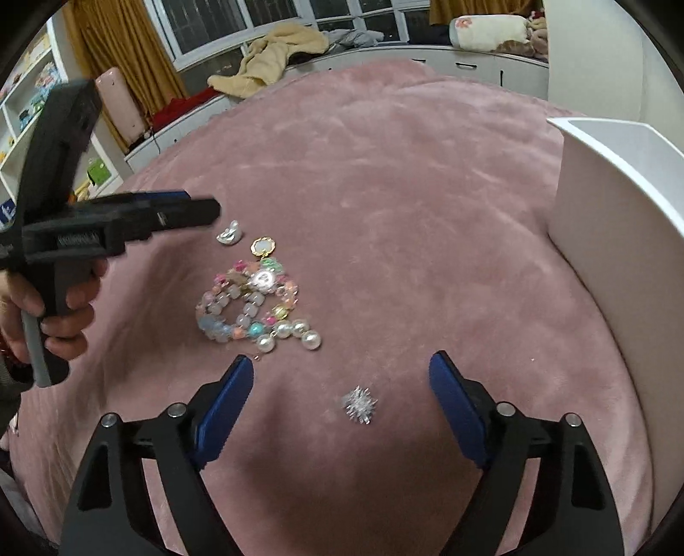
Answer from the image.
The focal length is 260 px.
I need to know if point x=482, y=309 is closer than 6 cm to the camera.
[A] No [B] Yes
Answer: A
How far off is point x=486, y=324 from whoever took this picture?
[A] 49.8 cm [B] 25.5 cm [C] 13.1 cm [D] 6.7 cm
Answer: C
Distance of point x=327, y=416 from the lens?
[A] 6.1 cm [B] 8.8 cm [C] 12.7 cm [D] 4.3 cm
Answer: C
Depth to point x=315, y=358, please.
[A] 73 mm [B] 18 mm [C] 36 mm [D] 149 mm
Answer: D
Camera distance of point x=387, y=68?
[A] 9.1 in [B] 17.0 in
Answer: B
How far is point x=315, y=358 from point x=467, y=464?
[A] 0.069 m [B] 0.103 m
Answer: B
